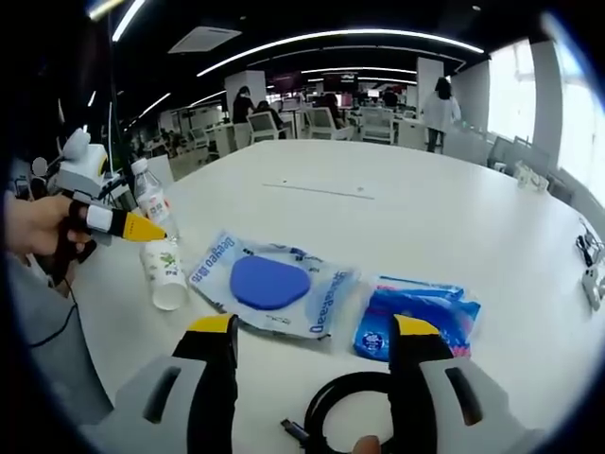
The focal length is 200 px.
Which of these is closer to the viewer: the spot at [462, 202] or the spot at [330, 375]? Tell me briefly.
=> The spot at [330, 375].
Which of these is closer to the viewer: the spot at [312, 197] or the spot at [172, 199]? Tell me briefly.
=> The spot at [312, 197].
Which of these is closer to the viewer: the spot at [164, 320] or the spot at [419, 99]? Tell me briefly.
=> The spot at [164, 320].
